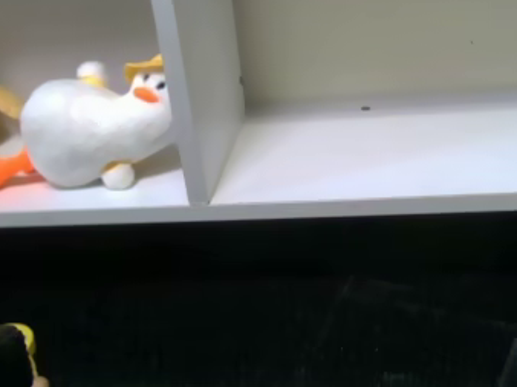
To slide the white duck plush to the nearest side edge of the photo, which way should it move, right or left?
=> Left
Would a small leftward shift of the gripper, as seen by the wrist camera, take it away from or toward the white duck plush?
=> Toward
